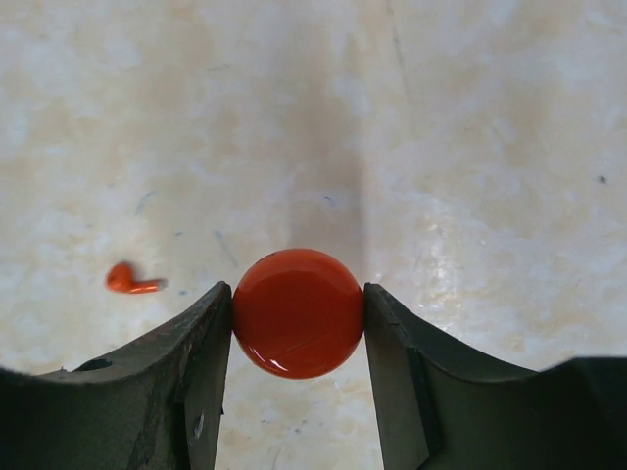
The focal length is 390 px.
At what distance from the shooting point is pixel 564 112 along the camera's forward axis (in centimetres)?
19.2

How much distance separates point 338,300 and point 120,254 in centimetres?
15.5

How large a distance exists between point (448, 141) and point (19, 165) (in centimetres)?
25.0

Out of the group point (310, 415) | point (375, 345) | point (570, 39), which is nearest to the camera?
point (375, 345)

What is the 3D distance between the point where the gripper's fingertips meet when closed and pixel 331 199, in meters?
0.076

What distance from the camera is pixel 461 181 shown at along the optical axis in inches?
7.96

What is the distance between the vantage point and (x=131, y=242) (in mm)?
228

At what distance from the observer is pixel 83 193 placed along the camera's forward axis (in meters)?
0.227

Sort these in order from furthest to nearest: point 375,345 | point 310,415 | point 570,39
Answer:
point 310,415 > point 570,39 > point 375,345

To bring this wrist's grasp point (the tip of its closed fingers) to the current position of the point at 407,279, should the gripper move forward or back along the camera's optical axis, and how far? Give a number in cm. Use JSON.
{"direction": "forward", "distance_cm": 6.3}

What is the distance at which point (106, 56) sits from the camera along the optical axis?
0.703 feet

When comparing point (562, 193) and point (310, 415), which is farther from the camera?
point (310, 415)

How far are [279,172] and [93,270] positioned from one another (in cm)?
13.0

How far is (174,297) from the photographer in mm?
229

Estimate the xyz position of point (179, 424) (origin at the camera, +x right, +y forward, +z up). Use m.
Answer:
(-0.028, 0.081, -0.040)

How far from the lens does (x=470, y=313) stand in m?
0.211

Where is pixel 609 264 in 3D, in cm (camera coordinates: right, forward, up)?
(15.6, 19.9, -1.4)

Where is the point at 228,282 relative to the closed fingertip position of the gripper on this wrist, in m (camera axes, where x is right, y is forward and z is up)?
(-0.046, 0.075, -0.006)

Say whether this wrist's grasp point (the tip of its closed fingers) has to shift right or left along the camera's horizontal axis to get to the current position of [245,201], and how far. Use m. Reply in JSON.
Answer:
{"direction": "left", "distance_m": 0.035}

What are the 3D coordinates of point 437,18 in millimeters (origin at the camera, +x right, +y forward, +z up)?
(63, 193, 112)

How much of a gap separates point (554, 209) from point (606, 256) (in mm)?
37

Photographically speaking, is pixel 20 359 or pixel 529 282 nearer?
pixel 529 282

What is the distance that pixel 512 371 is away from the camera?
0.224ft

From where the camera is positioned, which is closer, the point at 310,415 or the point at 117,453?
the point at 117,453

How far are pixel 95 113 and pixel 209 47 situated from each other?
7.7 cm

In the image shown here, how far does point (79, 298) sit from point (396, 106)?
0.220m

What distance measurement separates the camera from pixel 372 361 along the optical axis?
13.4 centimetres
